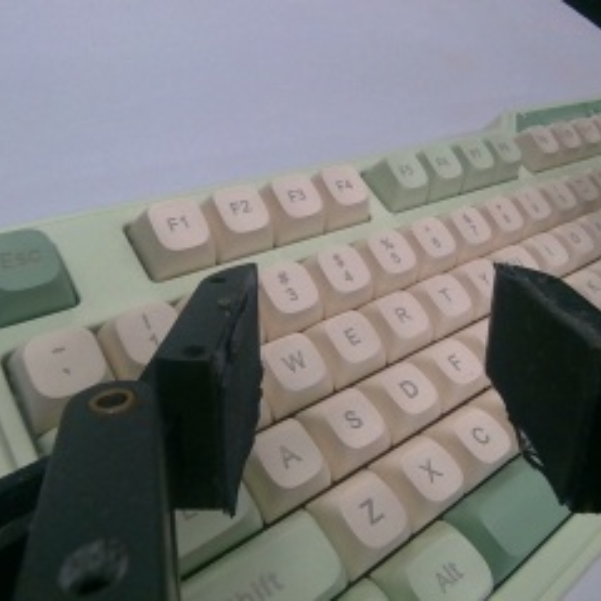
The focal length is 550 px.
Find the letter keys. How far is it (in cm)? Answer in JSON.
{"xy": [371, 339], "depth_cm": 14.3}
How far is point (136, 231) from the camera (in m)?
0.140
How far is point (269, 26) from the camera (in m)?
0.306
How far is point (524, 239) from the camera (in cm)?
20.0
